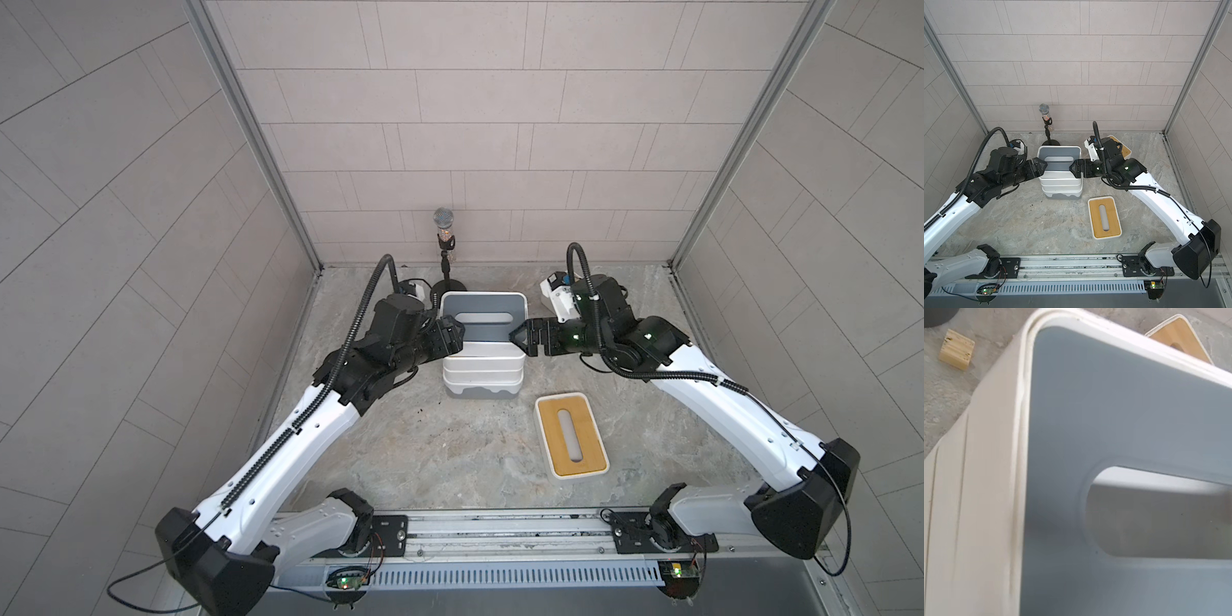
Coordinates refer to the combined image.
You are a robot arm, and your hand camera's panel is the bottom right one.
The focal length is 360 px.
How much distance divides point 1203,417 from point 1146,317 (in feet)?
1.560

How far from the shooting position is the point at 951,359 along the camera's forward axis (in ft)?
1.229

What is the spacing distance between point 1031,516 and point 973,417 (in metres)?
0.059

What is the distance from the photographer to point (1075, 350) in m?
0.124

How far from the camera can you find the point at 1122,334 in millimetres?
134

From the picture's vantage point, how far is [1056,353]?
0.119 m

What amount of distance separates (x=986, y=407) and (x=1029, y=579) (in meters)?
0.060

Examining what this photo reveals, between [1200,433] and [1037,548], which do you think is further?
[1200,433]

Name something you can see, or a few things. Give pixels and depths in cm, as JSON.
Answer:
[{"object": "small wooden cube", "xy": [956, 351], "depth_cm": 37.5}]

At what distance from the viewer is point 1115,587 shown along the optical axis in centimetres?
12.0

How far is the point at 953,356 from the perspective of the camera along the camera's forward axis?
1.223 feet

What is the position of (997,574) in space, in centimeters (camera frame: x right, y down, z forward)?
(-2.2, 2.9, 10.1)

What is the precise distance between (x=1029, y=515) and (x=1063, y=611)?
29 mm

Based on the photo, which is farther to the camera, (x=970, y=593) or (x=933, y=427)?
(x=933, y=427)

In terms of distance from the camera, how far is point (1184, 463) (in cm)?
14.5

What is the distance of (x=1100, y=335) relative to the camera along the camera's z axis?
0.130 meters

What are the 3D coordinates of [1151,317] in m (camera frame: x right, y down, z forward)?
(0.120, -0.221, 0.588)
